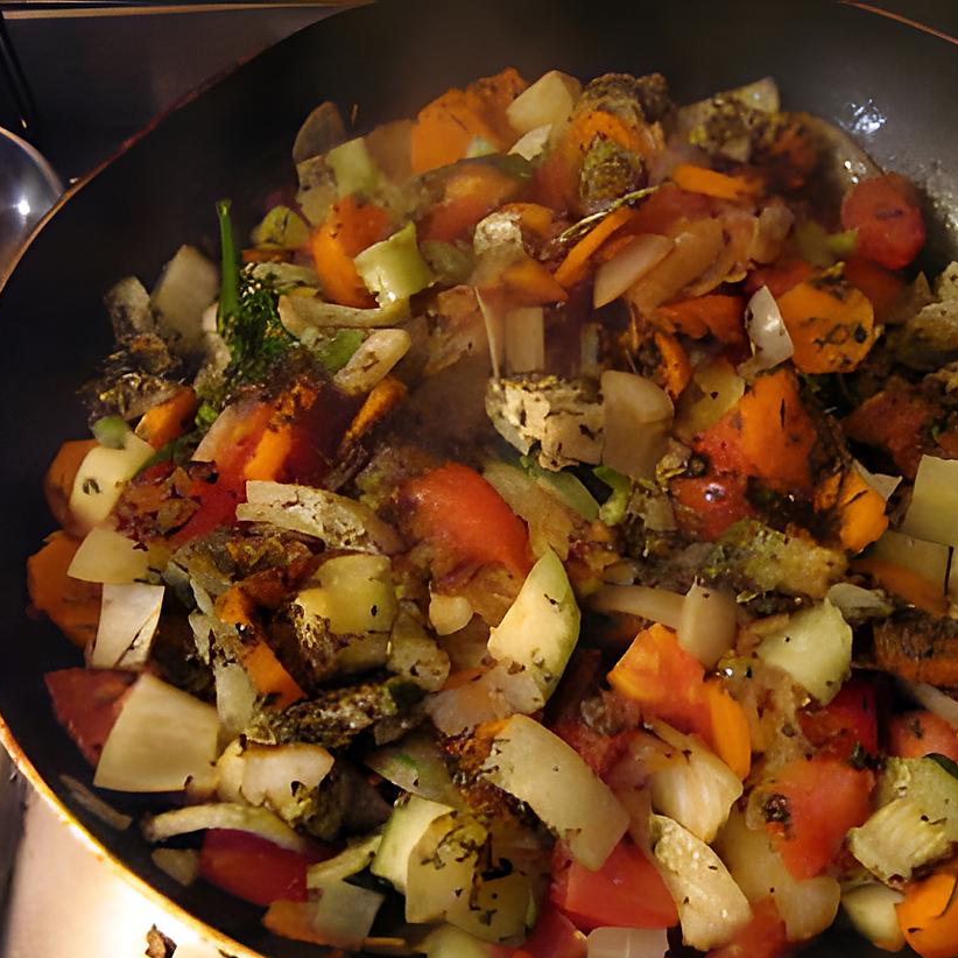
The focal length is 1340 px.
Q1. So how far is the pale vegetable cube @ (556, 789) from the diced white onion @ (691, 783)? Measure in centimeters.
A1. 2.7 cm

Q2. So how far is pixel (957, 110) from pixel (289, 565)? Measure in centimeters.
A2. 19.9 cm

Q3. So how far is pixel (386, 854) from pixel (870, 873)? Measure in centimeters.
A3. 9.2 cm

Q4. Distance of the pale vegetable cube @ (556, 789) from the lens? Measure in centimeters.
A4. 25.1 cm

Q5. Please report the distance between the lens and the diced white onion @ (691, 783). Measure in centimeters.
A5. 25.9 cm

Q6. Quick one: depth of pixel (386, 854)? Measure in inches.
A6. 10.0 in

